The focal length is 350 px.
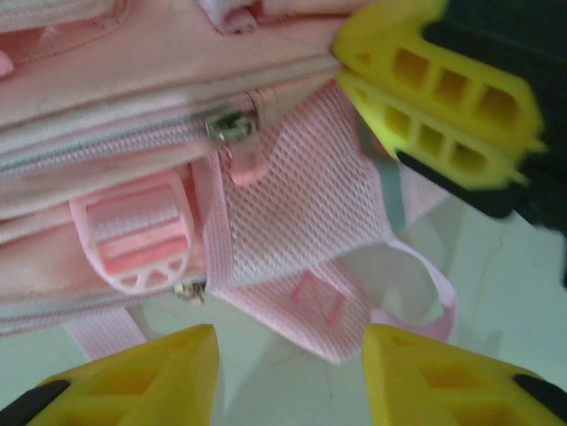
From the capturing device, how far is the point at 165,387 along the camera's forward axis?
6.2cm

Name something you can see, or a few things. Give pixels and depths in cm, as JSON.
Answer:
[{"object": "pink buckle", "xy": [142, 240], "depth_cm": 10.2}]

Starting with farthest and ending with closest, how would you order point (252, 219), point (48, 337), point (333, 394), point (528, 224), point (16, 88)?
point (528, 224)
point (333, 394)
point (48, 337)
point (252, 219)
point (16, 88)

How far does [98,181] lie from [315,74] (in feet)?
0.230

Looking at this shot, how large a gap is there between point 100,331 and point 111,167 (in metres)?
0.110

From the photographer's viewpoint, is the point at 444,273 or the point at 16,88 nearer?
the point at 16,88

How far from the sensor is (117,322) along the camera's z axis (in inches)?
6.71

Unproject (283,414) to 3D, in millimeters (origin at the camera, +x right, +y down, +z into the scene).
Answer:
(0, 115, 197)

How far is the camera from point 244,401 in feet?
0.624

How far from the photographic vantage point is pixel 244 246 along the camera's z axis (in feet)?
0.414

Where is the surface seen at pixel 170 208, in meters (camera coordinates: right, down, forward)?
(-0.034, -0.001, 0.104)

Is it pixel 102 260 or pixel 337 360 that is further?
pixel 337 360

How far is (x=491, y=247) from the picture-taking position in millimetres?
280

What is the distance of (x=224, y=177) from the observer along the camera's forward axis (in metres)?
0.116

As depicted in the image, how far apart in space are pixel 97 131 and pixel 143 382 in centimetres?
6.0

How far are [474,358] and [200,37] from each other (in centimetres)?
10.6

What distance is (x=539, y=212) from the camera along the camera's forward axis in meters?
0.086

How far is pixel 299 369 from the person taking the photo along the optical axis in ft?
0.671
